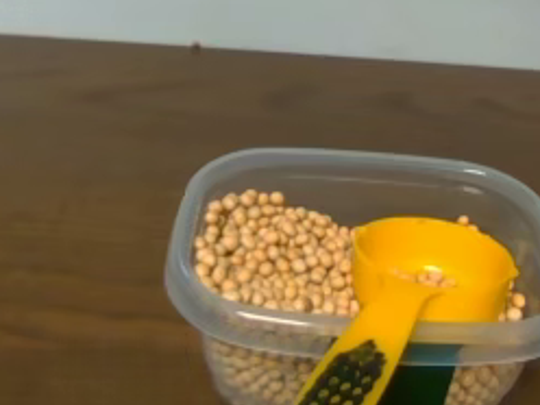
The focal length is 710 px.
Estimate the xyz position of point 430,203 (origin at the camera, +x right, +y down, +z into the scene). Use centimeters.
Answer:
(7.6, 0.0, 32.9)

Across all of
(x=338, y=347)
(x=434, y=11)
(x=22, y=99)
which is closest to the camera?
(x=338, y=347)

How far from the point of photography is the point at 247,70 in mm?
574

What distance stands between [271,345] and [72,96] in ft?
1.110

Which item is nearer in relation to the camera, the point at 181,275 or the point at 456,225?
the point at 181,275

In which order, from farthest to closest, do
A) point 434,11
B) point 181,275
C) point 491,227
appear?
point 434,11
point 491,227
point 181,275

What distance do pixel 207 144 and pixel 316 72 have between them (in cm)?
14.7

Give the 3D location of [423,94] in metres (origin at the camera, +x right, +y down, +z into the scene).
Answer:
(0.124, -0.087, 0.559)

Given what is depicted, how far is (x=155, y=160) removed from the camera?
45.6 cm

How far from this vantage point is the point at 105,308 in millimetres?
343

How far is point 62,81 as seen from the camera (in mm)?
540

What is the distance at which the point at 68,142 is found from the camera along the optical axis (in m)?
0.468

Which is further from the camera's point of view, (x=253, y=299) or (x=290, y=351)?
(x=253, y=299)

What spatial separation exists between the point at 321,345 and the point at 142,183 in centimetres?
22.1

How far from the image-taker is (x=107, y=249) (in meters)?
0.379

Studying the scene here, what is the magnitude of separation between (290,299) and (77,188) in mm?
199

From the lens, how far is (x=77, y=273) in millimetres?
363

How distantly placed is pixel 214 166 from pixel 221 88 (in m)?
0.242

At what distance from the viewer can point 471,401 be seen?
0.272 metres

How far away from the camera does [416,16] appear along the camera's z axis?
587 mm

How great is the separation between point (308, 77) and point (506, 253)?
0.312 m

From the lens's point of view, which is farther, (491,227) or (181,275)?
(491,227)

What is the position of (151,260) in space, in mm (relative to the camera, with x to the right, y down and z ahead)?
(-61, 29, 373)
